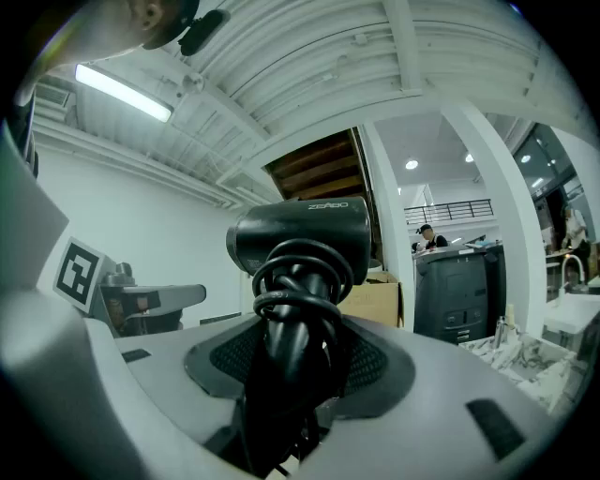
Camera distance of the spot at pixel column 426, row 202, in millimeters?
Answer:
4919 millimeters
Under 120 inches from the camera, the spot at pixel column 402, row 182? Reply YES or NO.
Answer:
NO
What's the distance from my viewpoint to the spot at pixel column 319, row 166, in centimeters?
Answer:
176.8 centimeters
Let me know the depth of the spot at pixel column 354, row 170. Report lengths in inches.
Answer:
65.1 inches
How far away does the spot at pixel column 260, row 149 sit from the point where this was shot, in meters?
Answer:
1.424 meters
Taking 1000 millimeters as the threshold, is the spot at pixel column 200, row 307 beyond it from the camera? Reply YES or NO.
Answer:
YES
